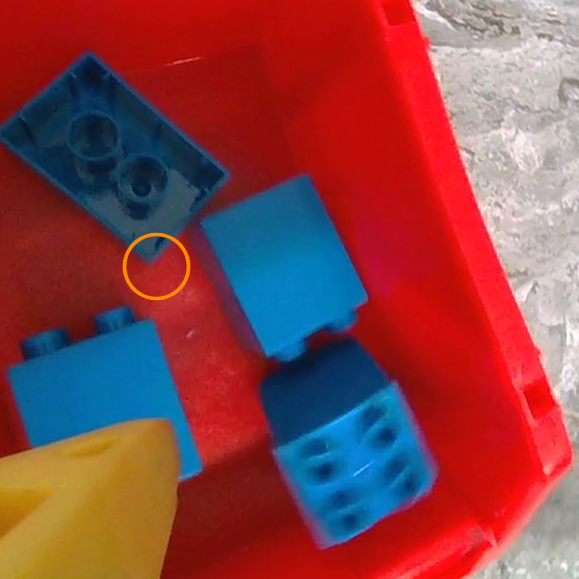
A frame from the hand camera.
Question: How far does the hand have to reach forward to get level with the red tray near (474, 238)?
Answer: Roughly 4.7 cm ahead of the tips.

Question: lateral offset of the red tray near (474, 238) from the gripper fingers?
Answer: About 1.8 cm right.

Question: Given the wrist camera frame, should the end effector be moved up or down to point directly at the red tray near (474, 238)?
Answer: I'd say up.

